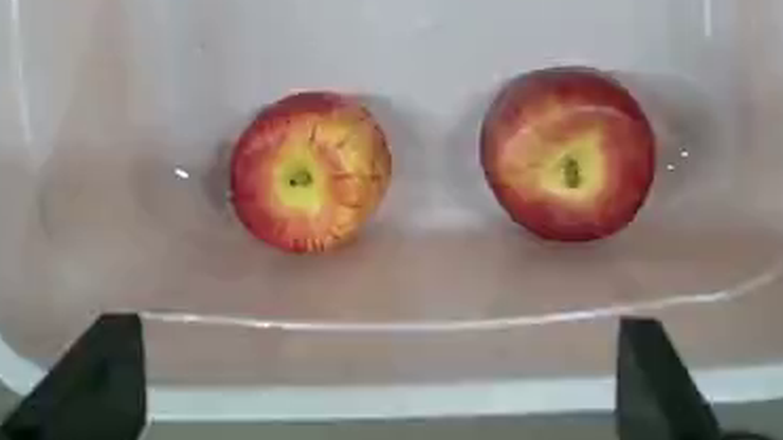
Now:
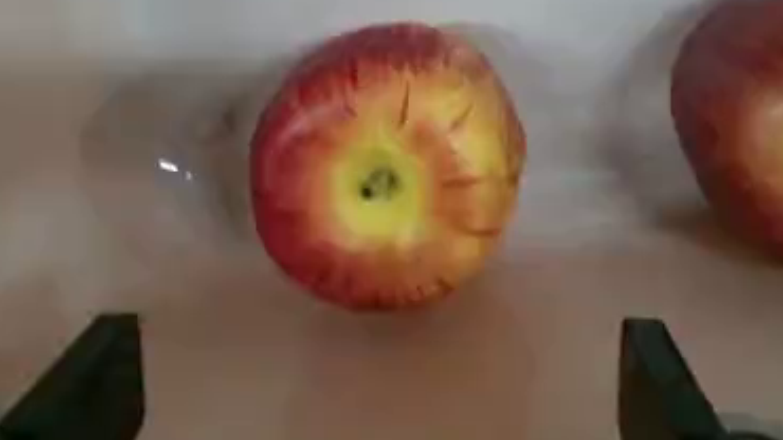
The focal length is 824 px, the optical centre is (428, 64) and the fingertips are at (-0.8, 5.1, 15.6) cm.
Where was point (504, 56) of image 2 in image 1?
[384, 113]
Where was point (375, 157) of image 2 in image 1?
[297, 163]
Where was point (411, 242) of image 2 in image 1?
[316, 211]
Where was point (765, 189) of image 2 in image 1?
[508, 185]
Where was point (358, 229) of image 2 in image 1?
[287, 203]
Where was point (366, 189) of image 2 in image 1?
[292, 181]
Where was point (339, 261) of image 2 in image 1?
[277, 221]
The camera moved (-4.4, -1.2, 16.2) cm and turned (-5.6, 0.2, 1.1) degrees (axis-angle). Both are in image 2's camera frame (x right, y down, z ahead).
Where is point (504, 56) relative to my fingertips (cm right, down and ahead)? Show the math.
Match in image 1: (384, 113)
Lens distortion: small
Without the rotation = (384, 113) rotated by (5.6, -0.2, -1.1) degrees = (381, 33)
Shift in x = 381 - 504 = -123 px
Pixels from centre = 381 - 428 = -47 px
Depth = (focal length × move right - pixels from centre × move ahead) / shift = (824 × (-4.4) - (-47) × 16.2) / (-123) = (-3625.6 - (-761.4)) / (-123) = -2864.2 / (-123) = 23.3 cm
Right of the camera = (x - centre x) × depth / focal length = (504 - 428) × 23.3 / 824 = 2.1 cm
Down from the camera = (y - centre y) × depth / focal length = (56 - 64) × 23.3 / 824 = -0.2 cm
From the fingertips = (right, down, depth) - fingertips = (2.1, -0.2, 23.3) - (-0.8, 5.1, 15.6) = (2.9, -5.3, 7.7) cm
Would the fingertips close on that exact spot? no
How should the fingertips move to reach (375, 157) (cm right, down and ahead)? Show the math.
Match in image 1: (297, 163)
Lens distortion: small
Without the rotation = (297, 163) rotated by (5.6, -0.2, -1.1) degrees = (296, 85)
Shift in x = 296 - 375 = -79 px
Pixels from centre = 296 - 428 = -132 px
Depth = (focal length × move right - pixels from centre × move ahead) / shift = (824 × (-4.4) - (-132) × 16.2) / (-79) = (-3625.6 - (-2138.4)) / (-79) = -1487.2 / (-79) = 18.8 cm
Right of the camera = (x - centre x) × depth / focal length = (375 - 428) × 18.8 / 824 = -1.2 cm
Down from the camera = (y - centre y) × depth / focal length = (157 - 64) × 18.8 / 824 = 2.1 cm
From the fingertips = (right, down, depth) - fingertips = (-1.2, 2.1, 18.8) - (-0.8, 5.1, 15.6) = (-0.4, -3.0, 3.2) cm
Would the fingertips close on that exact spot? no
